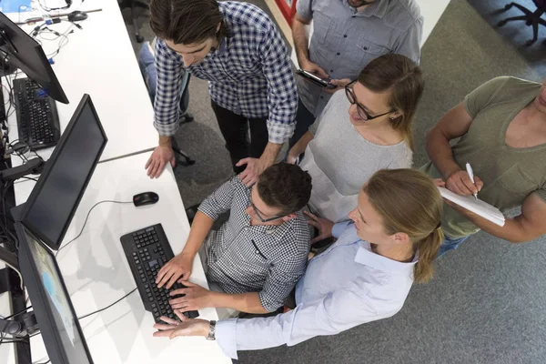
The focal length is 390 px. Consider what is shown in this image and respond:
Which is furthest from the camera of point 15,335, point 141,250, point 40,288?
point 141,250

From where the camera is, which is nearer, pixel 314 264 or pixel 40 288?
pixel 40 288

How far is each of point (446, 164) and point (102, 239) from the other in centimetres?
144

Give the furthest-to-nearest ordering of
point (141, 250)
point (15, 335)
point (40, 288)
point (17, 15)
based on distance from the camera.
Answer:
1. point (17, 15)
2. point (141, 250)
3. point (15, 335)
4. point (40, 288)

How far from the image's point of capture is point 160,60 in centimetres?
153

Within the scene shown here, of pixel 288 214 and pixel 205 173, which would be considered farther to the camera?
pixel 205 173

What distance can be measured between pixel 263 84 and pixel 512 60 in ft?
10.3

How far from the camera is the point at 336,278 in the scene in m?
1.37

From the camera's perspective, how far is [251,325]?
1381 millimetres

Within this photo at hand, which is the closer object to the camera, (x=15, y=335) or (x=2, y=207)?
(x=15, y=335)

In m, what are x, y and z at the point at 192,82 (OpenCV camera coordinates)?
(-0.65, -0.81, 3.12)

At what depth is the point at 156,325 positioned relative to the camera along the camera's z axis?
142 cm

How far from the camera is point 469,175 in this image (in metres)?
1.43

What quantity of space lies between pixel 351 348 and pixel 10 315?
1.69 meters

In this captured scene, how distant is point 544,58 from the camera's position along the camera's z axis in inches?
152

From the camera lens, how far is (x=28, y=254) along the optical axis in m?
1.13

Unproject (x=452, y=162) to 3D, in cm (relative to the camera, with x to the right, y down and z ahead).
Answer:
(73, -8, 157)

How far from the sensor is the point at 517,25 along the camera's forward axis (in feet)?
13.3

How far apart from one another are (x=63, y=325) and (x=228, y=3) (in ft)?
4.07

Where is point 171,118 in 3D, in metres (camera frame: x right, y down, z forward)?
(-0.45, -0.28, 1.73)

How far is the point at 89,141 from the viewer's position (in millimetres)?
1567

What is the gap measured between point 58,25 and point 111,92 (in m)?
0.65

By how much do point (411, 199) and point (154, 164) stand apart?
3.82 feet
